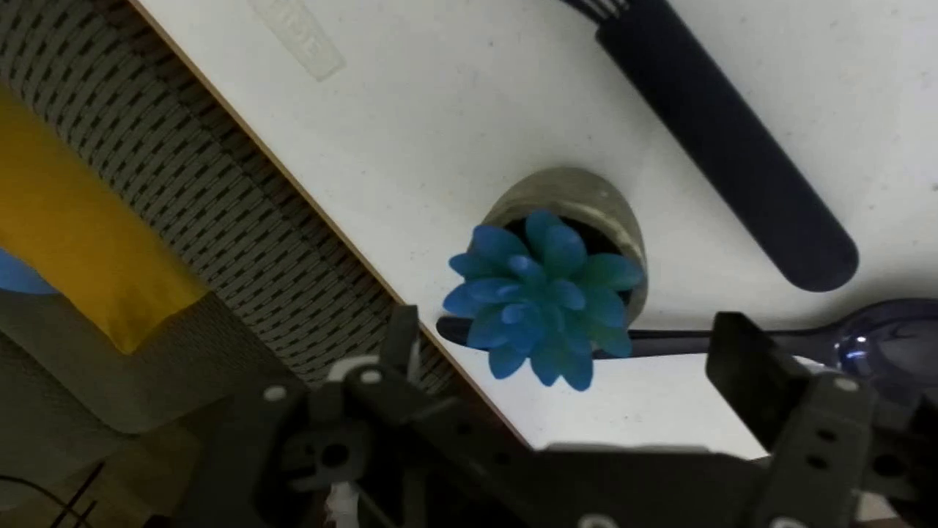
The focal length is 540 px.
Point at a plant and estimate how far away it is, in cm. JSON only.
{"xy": [547, 293], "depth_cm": 16.7}
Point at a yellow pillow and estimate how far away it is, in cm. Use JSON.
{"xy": [80, 227], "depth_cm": 45.8}
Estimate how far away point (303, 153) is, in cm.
24.6
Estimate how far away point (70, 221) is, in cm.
45.6
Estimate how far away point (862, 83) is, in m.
0.173
